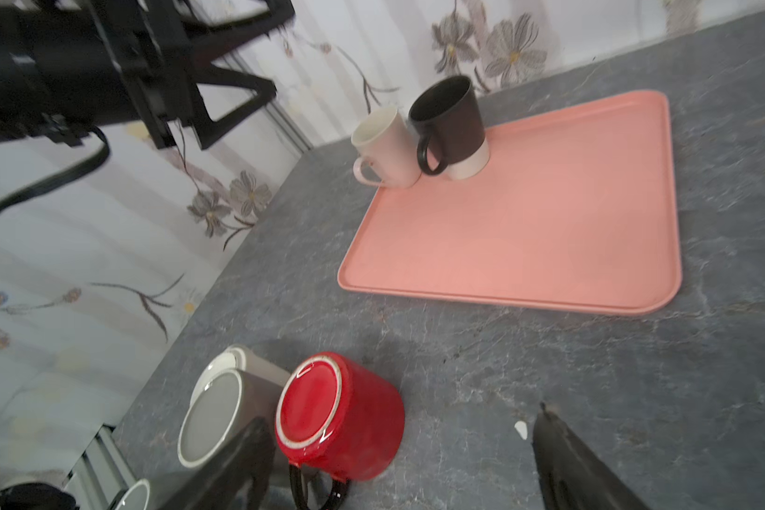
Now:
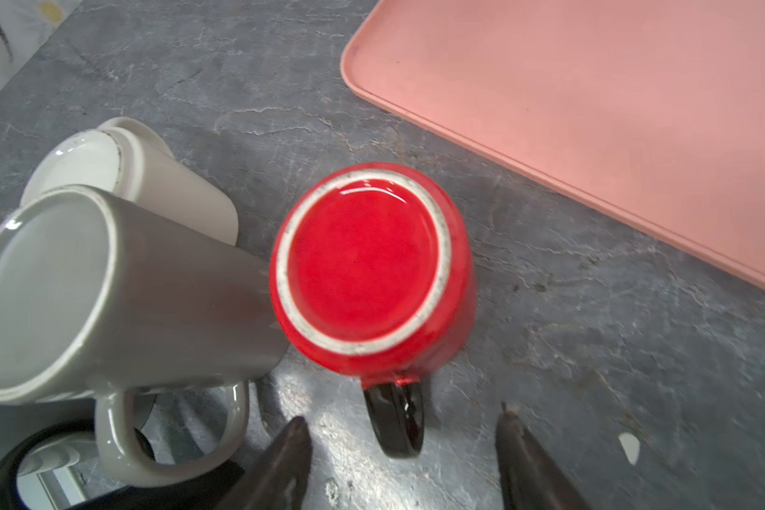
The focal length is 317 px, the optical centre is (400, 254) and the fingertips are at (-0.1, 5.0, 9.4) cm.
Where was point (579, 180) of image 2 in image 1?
[462, 290]
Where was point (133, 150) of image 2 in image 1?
[241, 355]
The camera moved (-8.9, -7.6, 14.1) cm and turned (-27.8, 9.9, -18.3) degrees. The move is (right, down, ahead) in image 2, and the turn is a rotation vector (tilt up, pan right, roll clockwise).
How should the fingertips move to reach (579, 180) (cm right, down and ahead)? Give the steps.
Match in image 1: (462, 290)
Lens distortion: small
Corrected for the turn = (462, 290) rotated by (27.8, -9.9, 18.3) degrees = (419, 143)
Disparity in x = 419 − 579 = -160 px
Pixels from centre = 419 − 400 = 19 px
Depth = (focal length × move right − pixels from centre × move ahead) ÷ disparity = (317 × (-8.9) − 19 × 14.1) ÷ (-160) = (-2821.3 − 267.9) ÷ (-160) = -3089.2 ÷ (-160) = 19.3 cm
Right of the camera ≈ 10.9 cm
Down from the camera ≈ -4.2 cm
Offset = (right, down, depth) − fingertips = (10.9, -4.2, 19.3) − (-0.1, 5.0, 9.4) = (11.0, -9.2, 9.9) cm
Between the fingers? no
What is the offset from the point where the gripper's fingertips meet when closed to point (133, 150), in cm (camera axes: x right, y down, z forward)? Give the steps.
Match in image 1: (241, 355)
Lens distortion: small
Corrected for the turn = (241, 355) rotated by (27.8, -9.9, 18.3) degrees = (163, 130)
Disparity in x = 163 − 133 = 30 px
Pixels from centre = 163 − 400 = -237 px
Depth = (focal length × move right − pixels from centre × move ahead) ÷ disparity = (317 × (-8.9) − (-237) × 14.1) ÷ 30 = (-2821.3 − (-3341.7)) ÷ 30 = 520.4 ÷ 30 = 17.3 cm
Right of the camera ≈ -14.7 cm
Down from the camera ≈ -5.3 cm
Offset = (right, down, depth) − fingertips = (-14.7, -5.3, 17.3) − (-0.1, 5.0, 9.4) = (-14.6, -10.3, 7.9) cm
Between the fingers? no
